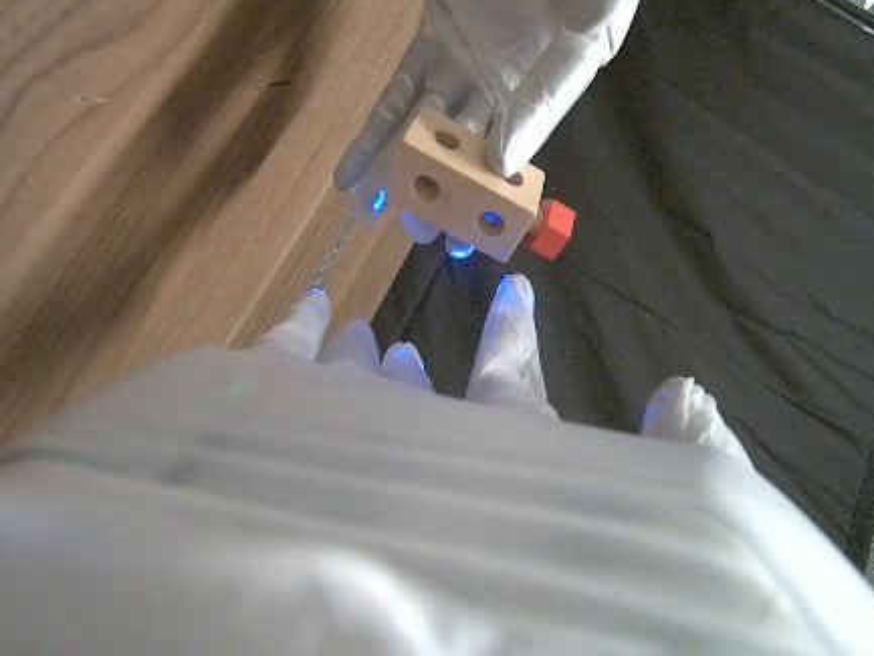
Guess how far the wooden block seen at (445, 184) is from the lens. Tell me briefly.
The camera sees the wooden block seen at (445, 184) at a depth of 0.204 m.
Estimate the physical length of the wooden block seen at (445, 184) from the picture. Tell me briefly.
The object referred to as the wooden block seen at (445, 184) is roughly 0.068 m long.
